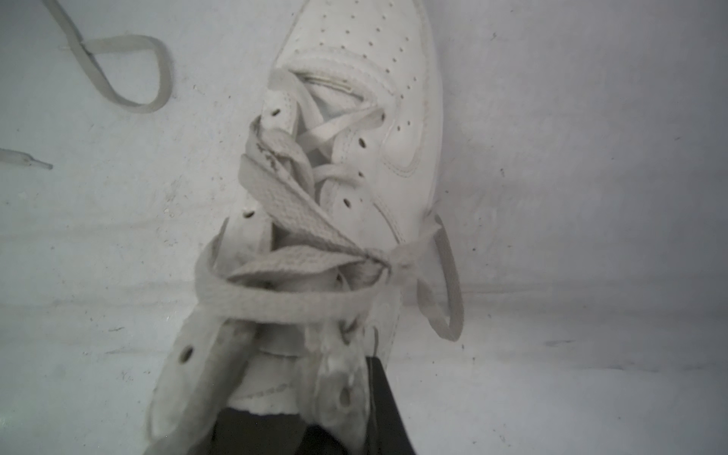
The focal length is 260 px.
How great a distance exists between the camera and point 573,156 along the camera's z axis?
0.498ft

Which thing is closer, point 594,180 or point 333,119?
point 333,119

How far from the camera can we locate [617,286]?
0.148 metres

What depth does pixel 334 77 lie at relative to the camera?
106 mm

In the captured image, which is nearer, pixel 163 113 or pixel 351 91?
pixel 351 91

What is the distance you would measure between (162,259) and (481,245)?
0.711 ft

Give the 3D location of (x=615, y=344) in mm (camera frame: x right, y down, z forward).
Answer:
(152, 63, 147)

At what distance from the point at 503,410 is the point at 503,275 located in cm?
7.6

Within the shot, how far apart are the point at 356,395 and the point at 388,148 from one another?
84 mm

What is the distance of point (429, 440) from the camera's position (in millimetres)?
158

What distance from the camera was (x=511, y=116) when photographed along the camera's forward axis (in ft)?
0.513

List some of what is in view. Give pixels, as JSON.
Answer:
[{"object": "small knot", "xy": [393, 260]}]

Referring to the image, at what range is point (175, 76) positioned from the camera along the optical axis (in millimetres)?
182

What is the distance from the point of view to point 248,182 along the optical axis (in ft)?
0.281

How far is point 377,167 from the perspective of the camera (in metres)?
0.103

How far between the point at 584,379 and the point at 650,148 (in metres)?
0.132

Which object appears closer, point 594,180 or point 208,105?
point 594,180

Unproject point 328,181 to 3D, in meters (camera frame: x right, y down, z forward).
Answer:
(-0.009, -0.016, 0.092)
